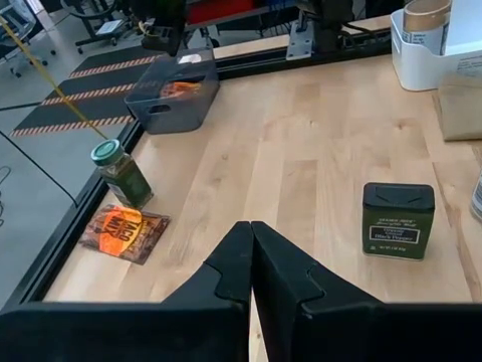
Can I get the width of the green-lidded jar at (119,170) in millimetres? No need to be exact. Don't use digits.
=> Forty-nine millimetres.
